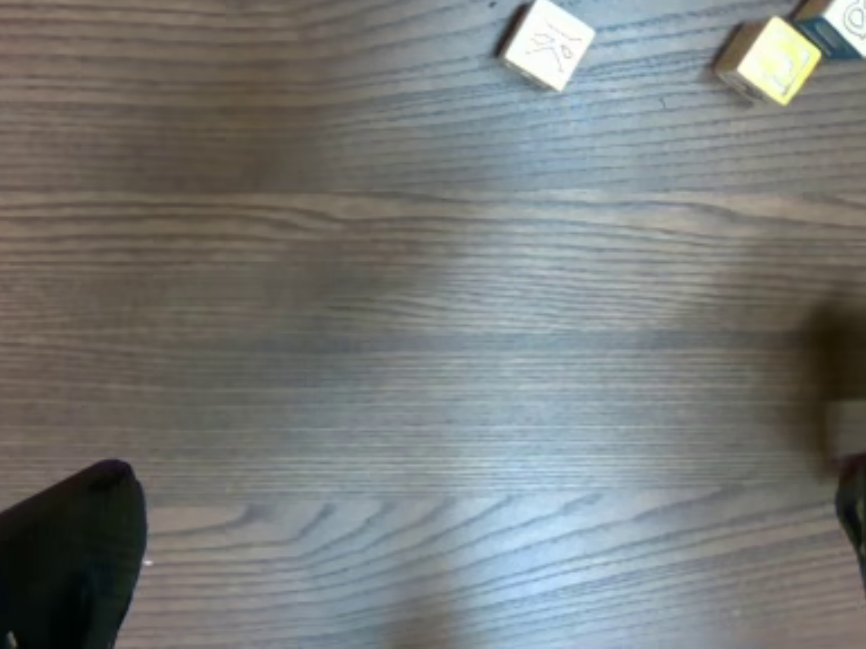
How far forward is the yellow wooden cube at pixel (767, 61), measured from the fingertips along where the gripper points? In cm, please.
26.0 centimetres

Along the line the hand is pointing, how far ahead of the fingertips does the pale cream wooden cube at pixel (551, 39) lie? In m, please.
0.250 metres

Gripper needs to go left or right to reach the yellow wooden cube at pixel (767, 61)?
right

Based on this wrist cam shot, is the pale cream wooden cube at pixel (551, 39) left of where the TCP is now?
no

